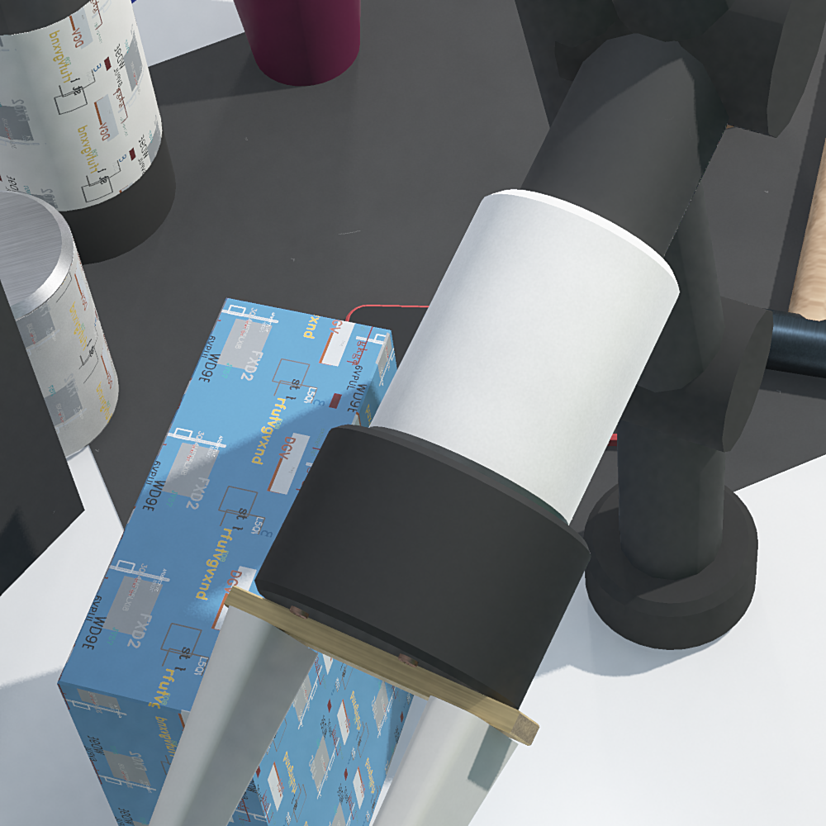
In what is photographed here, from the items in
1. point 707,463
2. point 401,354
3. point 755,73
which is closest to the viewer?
point 755,73

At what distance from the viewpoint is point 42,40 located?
3.272 ft

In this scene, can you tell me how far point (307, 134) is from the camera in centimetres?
115.4

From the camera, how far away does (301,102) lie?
116.6cm

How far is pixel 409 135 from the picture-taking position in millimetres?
1148

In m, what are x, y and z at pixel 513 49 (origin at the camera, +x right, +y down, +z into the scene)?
(0.050, -0.182, 1.175)

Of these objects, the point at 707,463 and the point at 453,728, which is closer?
the point at 453,728

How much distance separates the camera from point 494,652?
22.36 inches

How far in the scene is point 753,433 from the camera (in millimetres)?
1030

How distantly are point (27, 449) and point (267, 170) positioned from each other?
0.302 metres

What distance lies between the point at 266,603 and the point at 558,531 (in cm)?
8.2

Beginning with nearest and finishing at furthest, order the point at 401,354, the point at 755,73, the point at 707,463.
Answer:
the point at 755,73 → the point at 707,463 → the point at 401,354

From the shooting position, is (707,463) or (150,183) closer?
(707,463)

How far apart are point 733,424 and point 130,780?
25.0cm

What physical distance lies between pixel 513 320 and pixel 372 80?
1.991ft

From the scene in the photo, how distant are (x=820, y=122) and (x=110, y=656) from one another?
1.726 feet

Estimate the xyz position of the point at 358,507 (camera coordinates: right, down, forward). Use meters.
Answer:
(-0.013, 0.023, 0.570)

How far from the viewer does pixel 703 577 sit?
0.950 meters

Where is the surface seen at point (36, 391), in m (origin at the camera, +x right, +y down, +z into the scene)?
(-0.139, -0.008, 0.867)

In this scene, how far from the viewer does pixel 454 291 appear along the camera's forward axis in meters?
0.595

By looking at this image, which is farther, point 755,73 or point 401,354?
point 401,354

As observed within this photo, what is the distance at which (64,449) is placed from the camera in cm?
104.4

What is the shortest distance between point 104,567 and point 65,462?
0.122 m
